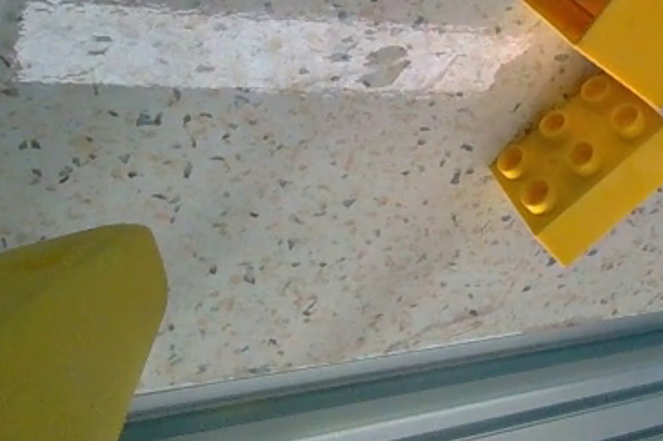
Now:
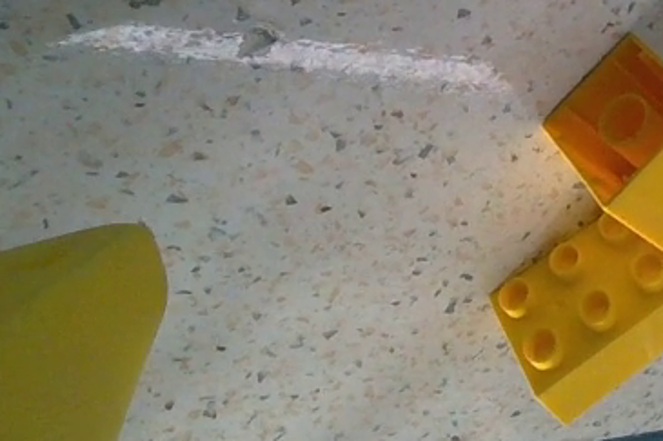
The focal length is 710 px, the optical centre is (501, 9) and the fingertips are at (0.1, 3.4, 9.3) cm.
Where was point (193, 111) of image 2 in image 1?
out of view
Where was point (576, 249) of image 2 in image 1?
[563, 114]
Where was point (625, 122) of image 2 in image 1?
out of view
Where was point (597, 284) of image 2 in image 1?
[581, 138]
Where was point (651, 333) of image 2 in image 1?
[632, 174]
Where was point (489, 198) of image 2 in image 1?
[479, 69]
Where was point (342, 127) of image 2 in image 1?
[342, 0]
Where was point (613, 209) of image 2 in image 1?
[582, 47]
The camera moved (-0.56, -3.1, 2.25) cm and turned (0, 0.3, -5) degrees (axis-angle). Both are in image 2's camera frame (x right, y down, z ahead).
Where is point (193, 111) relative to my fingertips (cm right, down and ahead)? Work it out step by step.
Same point in image 1: out of view, so can't triangulate
Depth by eye ≈ 13.6 cm
Right of the camera = (x − centre x) × depth / focal length = (193 − 501) × 13.6 / 710 = -5.9 cm
Down from the camera = (y − centre y) × depth / focal length = (111 − 9) × 13.6 / 710 = 2.0 cm
Offset = (right, down, depth) − fingertips = (-5.9, 2.0, 13.6) − (0.1, 3.4, 9.3) = (-6.0, -1.4, 4.3) cm
Between the fingers? no
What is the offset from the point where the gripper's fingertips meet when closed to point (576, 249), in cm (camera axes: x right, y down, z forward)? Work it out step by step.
Same point in image 1: (563, 114)
Lens distortion: small
Without the rotation = (563, 114) rotated by (0, -0.3, 5) degrees = (550, 119)
Disparity in y = 119 − 249 = -130 px
Pixels from centre = 119 − 9 = 110 px
Depth = (focal length × move down − pixels from centre × move ahead) / disparity = (710 × (-3.1) − 110 × 2.25) / (-130) = (-2201 − 247.5) / (-130) = -2448.5 / (-130) = 18.8 cm
Right of the camera = (x − centre x) × depth / focal length = (576 − 501) × 18.8 / 710 = 2.0 cm
Down from the camera = (y − centre y) × depth / focal length = (249 − 9) × 18.8 / 710 = 6.4 cm
Offset = (right, down, depth) − fingertips = (2.0, 6.4, 18.8) − (0.1, 3.4, 9.3) = (1.9, 3.0, 9.5) cm
Between the fingers? no
